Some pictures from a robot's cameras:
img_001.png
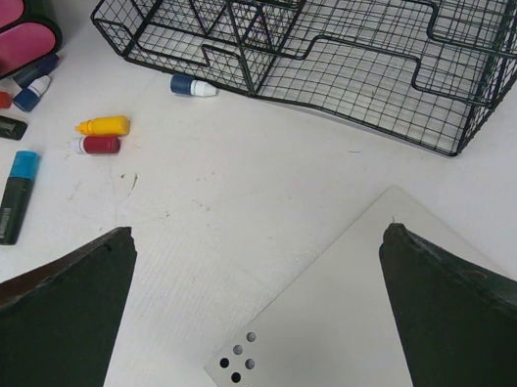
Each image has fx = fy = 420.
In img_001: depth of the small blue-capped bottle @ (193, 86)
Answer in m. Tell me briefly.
About 0.467 m.
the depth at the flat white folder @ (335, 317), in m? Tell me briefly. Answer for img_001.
0.364 m.
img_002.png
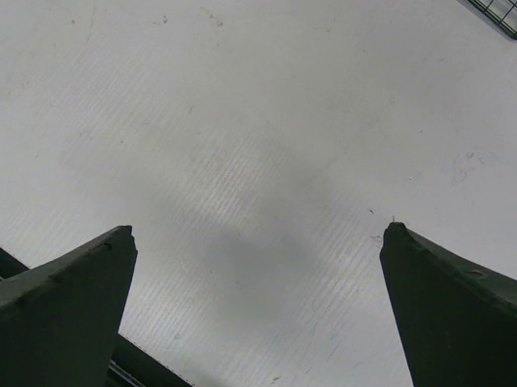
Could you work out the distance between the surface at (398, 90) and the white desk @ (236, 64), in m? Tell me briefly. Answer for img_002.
About 0.124 m apart.
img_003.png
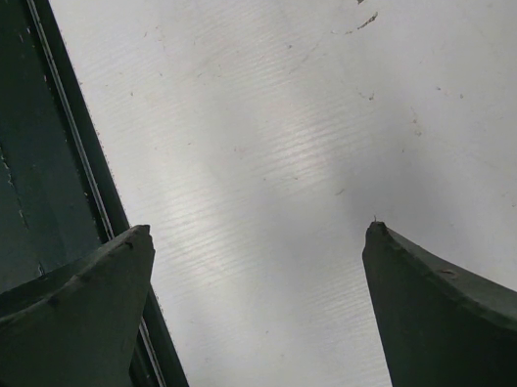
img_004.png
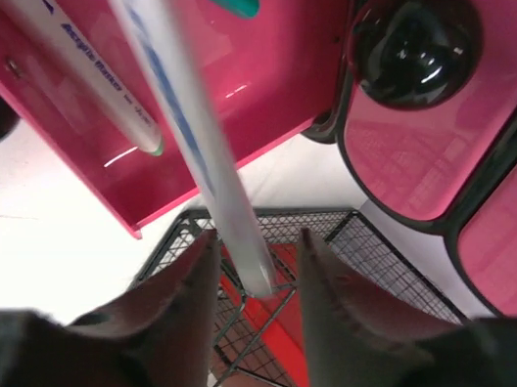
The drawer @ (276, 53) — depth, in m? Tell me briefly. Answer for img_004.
It's about 0.192 m away.
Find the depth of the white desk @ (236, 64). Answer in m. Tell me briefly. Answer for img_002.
Approximately 0.320 m.
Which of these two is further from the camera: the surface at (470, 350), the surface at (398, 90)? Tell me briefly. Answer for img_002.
That would be the surface at (398, 90).
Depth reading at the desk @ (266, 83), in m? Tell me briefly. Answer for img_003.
About 0.323 m from the camera.
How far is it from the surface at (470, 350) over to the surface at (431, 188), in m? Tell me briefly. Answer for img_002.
Approximately 0.244 m.
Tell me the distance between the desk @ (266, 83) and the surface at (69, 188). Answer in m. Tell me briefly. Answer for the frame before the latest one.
Close to 0.187 m.
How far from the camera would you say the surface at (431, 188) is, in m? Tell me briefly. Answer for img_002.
I'd say 0.313 m.
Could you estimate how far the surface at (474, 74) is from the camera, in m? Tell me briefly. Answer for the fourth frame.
Close to 0.102 m.
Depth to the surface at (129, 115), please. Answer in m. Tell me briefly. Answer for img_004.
It's roughly 0.159 m from the lens.
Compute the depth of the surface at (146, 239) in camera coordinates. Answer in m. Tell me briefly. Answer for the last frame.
I'd say 0.270 m.
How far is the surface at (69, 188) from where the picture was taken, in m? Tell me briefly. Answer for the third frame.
It's about 0.357 m away.
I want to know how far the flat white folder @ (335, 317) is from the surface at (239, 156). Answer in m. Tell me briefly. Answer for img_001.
Just about 0.187 m.
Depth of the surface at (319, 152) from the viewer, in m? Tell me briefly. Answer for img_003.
The depth is 0.318 m.
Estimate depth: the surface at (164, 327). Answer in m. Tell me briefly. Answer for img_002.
0.316 m from the camera.
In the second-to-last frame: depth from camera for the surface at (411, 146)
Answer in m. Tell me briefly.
Looks like 0.306 m.
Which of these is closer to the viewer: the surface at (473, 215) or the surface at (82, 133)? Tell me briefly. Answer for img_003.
The surface at (473, 215) is closer to the camera.
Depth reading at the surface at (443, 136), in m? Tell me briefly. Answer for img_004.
I'd estimate 0.125 m.
